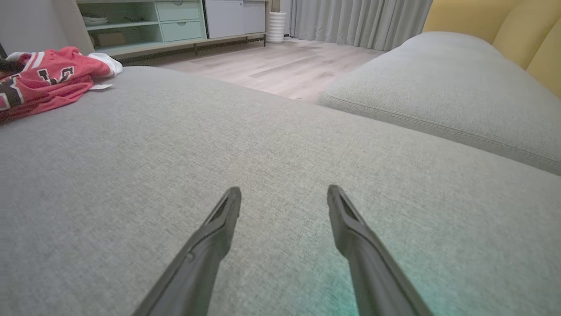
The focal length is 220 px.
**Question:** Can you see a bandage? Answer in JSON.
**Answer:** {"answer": false}

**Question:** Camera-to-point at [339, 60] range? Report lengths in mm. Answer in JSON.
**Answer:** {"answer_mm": 2330}

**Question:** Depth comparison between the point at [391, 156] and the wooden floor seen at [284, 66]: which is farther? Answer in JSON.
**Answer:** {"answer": "wooden floor seen at [284, 66]"}

